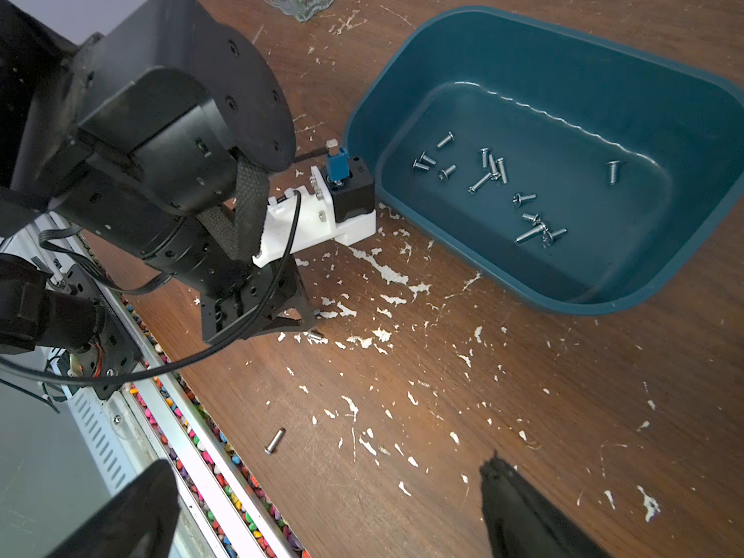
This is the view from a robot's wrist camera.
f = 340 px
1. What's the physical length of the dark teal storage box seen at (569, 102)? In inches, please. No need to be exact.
10 in
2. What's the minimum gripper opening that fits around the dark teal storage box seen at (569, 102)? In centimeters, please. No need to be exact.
17 cm
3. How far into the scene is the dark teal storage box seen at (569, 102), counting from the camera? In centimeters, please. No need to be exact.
27 cm
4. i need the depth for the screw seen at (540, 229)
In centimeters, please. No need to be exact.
27 cm
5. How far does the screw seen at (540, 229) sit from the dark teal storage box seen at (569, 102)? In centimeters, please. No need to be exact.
10 cm
